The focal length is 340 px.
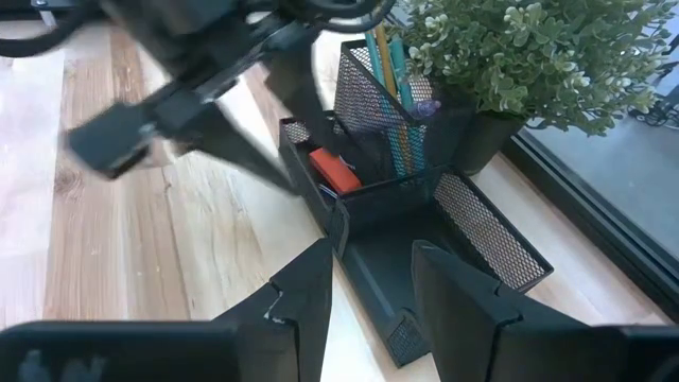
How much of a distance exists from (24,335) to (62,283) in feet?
0.767

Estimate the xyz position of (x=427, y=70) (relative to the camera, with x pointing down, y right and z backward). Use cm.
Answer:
(-8.1, 5.7, -22.7)

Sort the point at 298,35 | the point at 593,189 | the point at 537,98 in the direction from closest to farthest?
the point at 298,35 → the point at 537,98 → the point at 593,189

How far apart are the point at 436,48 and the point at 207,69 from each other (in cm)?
14.5

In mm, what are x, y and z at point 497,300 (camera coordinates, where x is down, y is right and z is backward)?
(21, 30, -66)

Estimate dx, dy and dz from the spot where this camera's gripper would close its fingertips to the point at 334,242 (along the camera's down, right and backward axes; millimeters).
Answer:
(17, -15, -138)

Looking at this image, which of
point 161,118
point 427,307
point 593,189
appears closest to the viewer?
point 427,307

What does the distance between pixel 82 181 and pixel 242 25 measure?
0.190 m

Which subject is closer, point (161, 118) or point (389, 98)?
point (161, 118)

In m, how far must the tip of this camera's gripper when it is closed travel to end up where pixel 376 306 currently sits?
0.133

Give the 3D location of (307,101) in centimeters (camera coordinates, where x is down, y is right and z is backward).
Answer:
(-5.8, -2.1, -21.7)

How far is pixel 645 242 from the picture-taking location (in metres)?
0.282

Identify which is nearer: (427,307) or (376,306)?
(427,307)

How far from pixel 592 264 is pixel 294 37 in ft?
0.956

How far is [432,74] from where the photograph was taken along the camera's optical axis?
0.241 m

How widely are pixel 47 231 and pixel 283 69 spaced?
0.198 m

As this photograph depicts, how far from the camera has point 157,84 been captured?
0.363 m

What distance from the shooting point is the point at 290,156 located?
0.286 m

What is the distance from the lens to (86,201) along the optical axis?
0.257 meters

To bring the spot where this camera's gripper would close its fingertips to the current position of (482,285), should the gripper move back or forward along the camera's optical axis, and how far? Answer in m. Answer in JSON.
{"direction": "back", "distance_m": 0.036}

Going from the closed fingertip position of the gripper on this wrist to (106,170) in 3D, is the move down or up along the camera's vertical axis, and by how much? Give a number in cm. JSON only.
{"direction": "up", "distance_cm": 2.9}

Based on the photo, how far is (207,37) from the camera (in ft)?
0.577

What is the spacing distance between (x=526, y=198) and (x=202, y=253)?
0.949 feet

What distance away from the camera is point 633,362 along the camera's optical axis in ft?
0.118

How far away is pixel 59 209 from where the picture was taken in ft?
0.815

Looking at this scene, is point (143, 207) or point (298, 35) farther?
point (143, 207)

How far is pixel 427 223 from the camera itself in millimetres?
286
